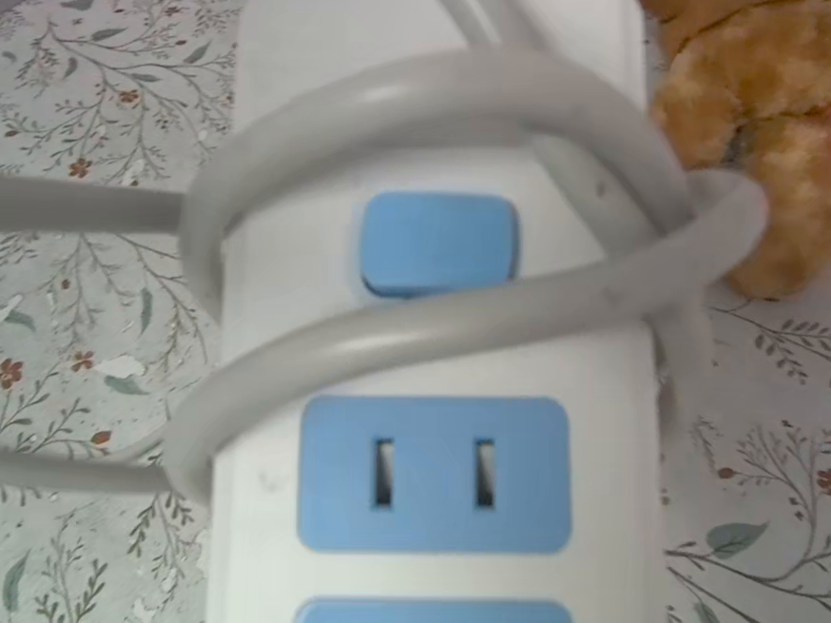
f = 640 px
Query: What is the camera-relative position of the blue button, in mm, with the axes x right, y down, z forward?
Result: (0, -10, 79)
